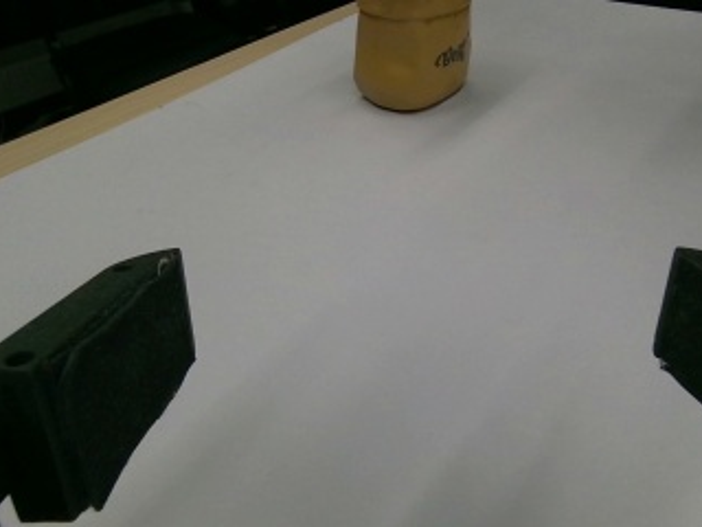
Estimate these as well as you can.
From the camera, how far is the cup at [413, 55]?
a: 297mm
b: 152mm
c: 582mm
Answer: a: 297mm
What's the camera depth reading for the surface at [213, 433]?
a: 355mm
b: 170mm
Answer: b: 170mm
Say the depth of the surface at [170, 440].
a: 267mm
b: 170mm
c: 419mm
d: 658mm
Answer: b: 170mm
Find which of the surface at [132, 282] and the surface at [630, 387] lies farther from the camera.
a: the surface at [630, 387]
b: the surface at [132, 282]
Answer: a: the surface at [630, 387]
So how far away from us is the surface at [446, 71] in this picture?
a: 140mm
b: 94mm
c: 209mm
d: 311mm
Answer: d: 311mm
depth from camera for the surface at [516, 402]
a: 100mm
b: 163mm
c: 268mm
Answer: b: 163mm
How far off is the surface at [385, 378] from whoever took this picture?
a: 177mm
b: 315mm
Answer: a: 177mm
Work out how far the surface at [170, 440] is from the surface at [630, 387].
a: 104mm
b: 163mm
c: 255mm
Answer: b: 163mm
